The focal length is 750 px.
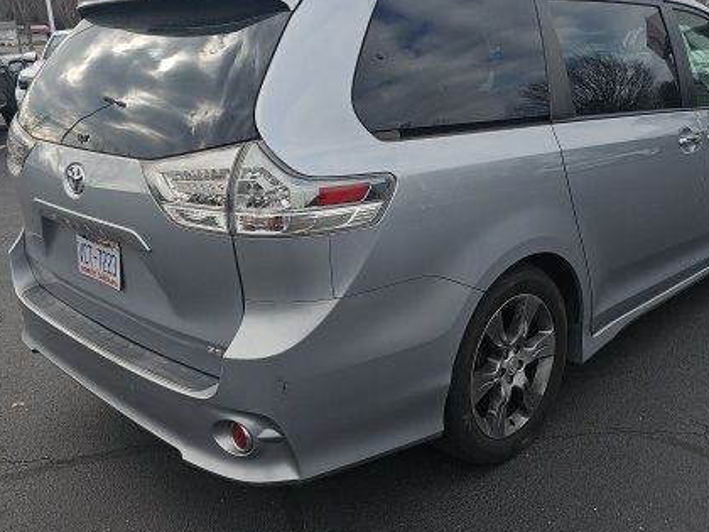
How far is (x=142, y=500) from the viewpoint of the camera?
2.86 meters

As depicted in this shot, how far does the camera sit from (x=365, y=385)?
7.54ft

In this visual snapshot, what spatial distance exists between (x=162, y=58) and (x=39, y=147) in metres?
0.71

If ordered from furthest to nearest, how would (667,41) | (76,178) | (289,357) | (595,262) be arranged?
(667,41) → (595,262) → (76,178) → (289,357)

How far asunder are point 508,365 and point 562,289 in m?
0.46

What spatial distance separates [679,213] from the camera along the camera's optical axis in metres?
3.60

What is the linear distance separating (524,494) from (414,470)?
17.0 inches

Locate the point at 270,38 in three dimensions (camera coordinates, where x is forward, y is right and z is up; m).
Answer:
(2.23, -0.25, 0.68)

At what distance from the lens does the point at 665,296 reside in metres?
3.71

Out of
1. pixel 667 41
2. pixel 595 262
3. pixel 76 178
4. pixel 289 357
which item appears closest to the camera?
pixel 289 357

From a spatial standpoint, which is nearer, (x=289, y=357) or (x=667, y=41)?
(x=289, y=357)

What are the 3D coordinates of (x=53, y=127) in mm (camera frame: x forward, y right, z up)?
(2857, -1104, 513)

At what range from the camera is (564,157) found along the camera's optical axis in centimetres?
285

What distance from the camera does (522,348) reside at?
2902mm

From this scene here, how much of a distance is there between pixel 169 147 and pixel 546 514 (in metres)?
1.77

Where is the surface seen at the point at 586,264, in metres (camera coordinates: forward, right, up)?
(3.04, 0.96, 0.01)

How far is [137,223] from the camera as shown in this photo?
93.5 inches

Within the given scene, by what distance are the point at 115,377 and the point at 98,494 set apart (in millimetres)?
573

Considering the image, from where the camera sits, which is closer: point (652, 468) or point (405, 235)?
point (405, 235)

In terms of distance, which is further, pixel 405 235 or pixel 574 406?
pixel 574 406

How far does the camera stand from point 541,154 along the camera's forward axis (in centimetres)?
275

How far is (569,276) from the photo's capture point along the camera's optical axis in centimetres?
299

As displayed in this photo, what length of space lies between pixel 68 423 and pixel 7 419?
290mm
